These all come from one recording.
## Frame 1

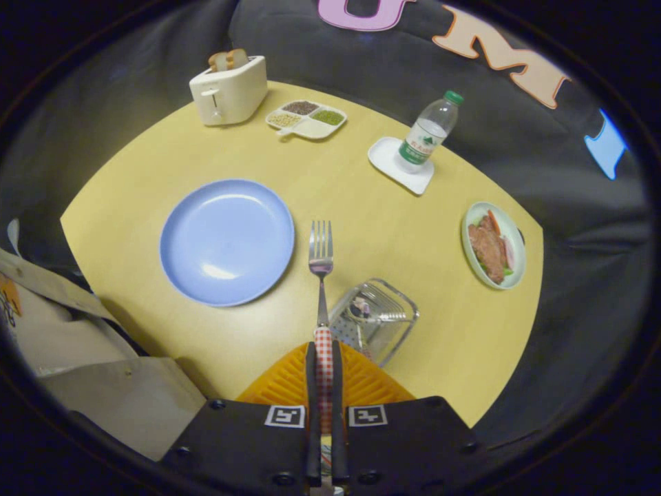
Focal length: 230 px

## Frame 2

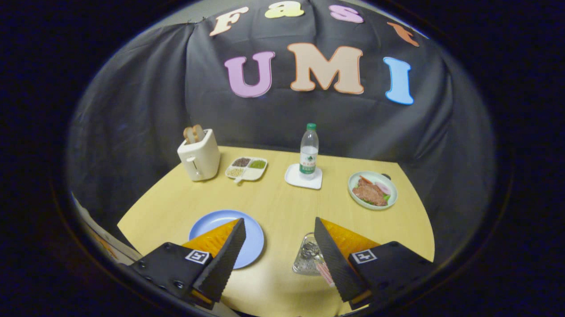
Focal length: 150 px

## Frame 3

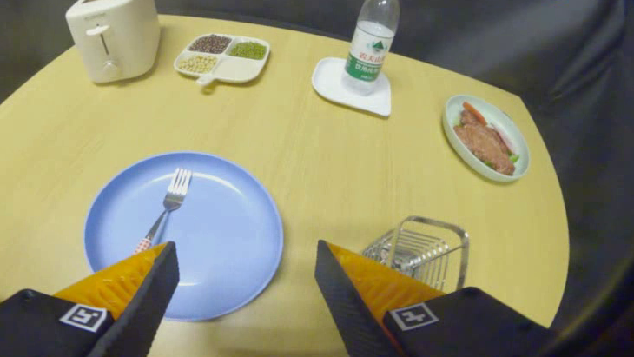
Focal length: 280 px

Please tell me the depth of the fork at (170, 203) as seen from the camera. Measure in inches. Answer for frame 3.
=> ~11.0 inches.
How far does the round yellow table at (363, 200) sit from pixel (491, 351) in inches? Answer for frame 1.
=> ~16.4 inches.
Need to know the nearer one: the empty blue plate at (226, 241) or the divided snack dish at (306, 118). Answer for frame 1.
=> The empty blue plate.
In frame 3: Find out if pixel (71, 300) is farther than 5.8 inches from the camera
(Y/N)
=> N.
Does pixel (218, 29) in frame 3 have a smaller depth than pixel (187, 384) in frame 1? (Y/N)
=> N.
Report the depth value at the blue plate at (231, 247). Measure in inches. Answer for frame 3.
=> ~10.7 inches.
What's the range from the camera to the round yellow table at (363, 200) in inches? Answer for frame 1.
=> ~14.9 inches.
